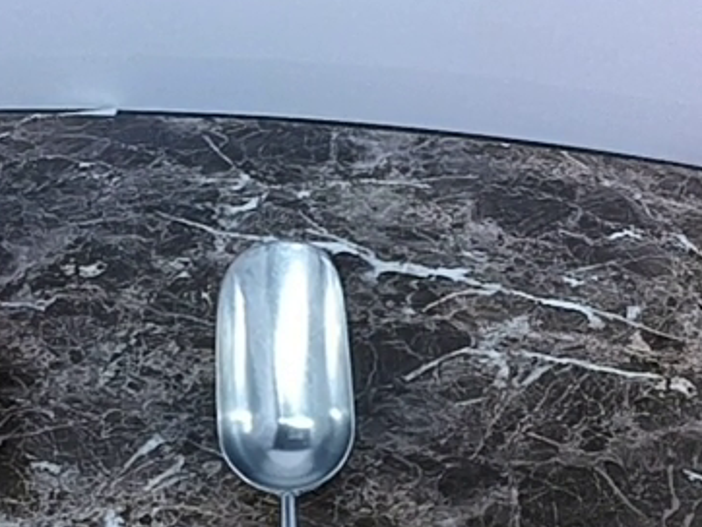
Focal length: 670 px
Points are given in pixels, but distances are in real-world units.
### Measure the point at 158,283 to the point at 607,326, straight line.
26.1 cm

### Along the viewing direction, how far away is the point at 146,421?
30.3 cm

### How far back from the lens is the point at 55,51?
49.1 cm

### What's the camera depth reading for the point at 198,355?
33.5 cm

### Now find how far the point at 146,421 is from the point at 192,372.
3.6 cm

